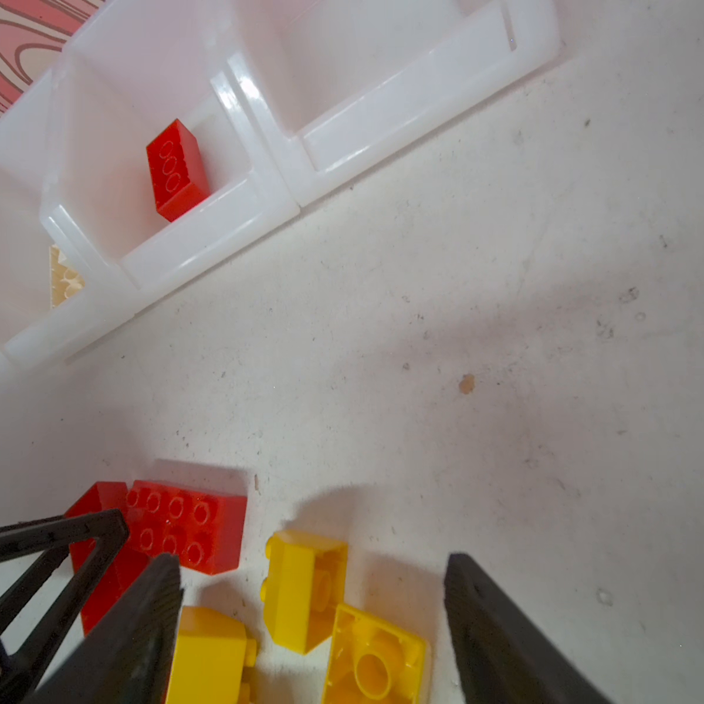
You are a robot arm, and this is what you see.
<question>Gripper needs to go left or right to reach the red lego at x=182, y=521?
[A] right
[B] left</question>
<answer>B</answer>
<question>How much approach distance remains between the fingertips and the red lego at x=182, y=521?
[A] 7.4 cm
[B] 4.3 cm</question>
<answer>A</answer>
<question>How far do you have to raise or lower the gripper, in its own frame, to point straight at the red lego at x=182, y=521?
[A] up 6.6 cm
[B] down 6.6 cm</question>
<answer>B</answer>
